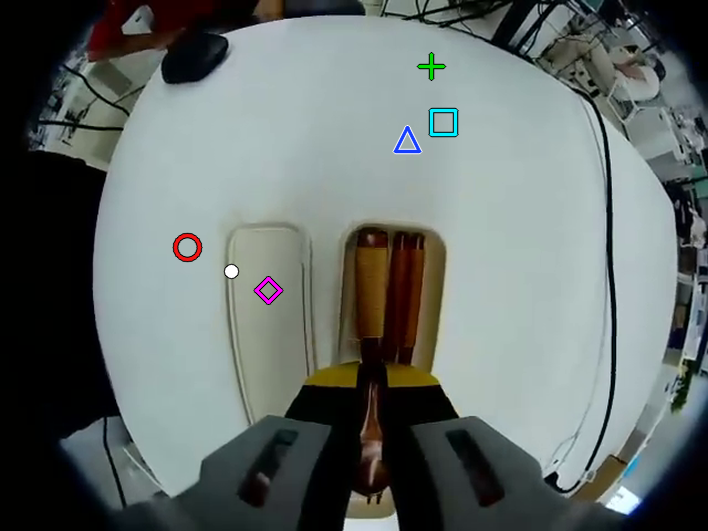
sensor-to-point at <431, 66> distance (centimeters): 14.0
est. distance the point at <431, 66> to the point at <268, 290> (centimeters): 21.1
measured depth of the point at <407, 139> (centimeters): 13.6
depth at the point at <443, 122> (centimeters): 13.8
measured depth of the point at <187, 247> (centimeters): 12.8
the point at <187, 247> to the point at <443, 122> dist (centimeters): 19.8
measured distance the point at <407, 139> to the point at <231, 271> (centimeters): 13.9
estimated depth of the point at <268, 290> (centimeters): 12.9
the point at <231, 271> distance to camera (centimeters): 12.9
